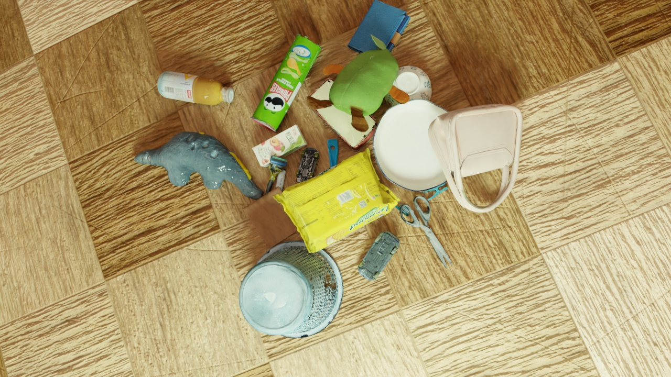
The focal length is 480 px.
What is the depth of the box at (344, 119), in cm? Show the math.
Opposite edges: (316, 89), (368, 141)
True size ≈ 17.1 cm
Size in the image = √((368 − 316)² + (141 − 89)²) = 74 px
Distance = focal length × true size / size in the image = 480 × 17.1 / 74 = 110.9 cm
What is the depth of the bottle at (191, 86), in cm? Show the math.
Opposite edges: (157, 82), (233, 96)
True size ≈ 19.5 cm
Size in the image = √((233 − 157)² + (96 − 82)²) = 77 px
Distance = focal length × true size / size in the image = 480 × 19.5 / 77 = 121.6 cm
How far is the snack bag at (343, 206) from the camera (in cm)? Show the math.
Opposite edges: (293, 224), (378, 177)
True size ≈ 21.8 cm
Size in the image = √((378 − 293)² + (224 − 177)²) = 97 px
Distance = focal length × true size / size in the image = 480 × 21.8 / 97 = 107.9 cm
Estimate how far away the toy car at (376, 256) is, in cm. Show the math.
Opposite edges: (393, 234), (362, 276)
True size ≈ 12.0 cm
Size in the image = √((393 − 362)² + (276 − 234)²) = 52 px
Distance = focal length × true size / size in the image = 480 × 12.0 / 52 = 110.8 cm
